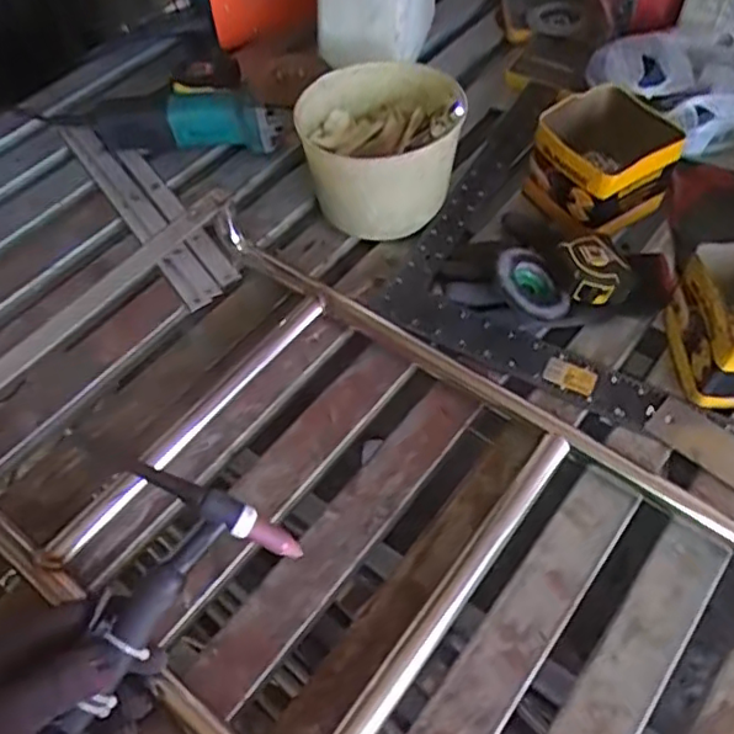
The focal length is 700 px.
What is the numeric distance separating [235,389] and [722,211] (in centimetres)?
55.7

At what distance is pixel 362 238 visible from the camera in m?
0.76

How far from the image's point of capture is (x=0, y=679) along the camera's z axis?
1.378 feet

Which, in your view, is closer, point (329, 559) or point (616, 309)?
point (329, 559)

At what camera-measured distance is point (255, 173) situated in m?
0.82

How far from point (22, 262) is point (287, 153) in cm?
31.9

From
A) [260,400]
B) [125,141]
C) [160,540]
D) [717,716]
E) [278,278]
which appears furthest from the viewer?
[125,141]

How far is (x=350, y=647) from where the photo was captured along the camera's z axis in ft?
1.68

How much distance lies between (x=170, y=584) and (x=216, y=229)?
36.5 cm

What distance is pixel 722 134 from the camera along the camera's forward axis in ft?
2.62

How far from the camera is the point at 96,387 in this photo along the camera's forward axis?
66.0 centimetres

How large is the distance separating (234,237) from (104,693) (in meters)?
0.42

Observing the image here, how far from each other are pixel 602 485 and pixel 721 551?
10.0 centimetres

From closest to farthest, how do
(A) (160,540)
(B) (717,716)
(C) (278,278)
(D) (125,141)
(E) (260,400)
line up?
(B) (717,716) < (A) (160,540) < (E) (260,400) < (C) (278,278) < (D) (125,141)

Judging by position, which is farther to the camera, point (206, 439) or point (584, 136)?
point (584, 136)

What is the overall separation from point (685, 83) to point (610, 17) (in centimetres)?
19.0

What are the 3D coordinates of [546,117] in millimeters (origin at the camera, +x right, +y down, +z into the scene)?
(188, -261, 731)

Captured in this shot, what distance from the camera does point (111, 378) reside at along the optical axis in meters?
0.67

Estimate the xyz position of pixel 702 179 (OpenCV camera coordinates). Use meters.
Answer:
(0.375, -0.210, 0.778)

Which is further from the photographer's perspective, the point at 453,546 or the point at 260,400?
the point at 260,400

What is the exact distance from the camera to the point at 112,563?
22.15 inches

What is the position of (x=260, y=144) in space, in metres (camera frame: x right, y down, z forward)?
(-0.123, -0.256, 0.804)

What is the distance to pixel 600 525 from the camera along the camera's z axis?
56.5 centimetres
